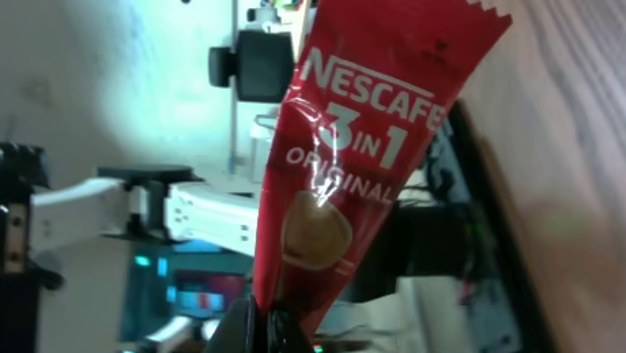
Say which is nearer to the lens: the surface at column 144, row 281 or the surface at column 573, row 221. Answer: the surface at column 573, row 221
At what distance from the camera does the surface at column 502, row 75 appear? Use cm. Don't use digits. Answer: forty centimetres
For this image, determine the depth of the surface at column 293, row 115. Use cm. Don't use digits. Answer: eight centimetres
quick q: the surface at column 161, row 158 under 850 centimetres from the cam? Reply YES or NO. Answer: YES
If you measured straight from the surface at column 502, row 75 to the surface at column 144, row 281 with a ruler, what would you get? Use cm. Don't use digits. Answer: three hundred fifty-five centimetres
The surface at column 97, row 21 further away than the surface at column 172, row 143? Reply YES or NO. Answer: NO
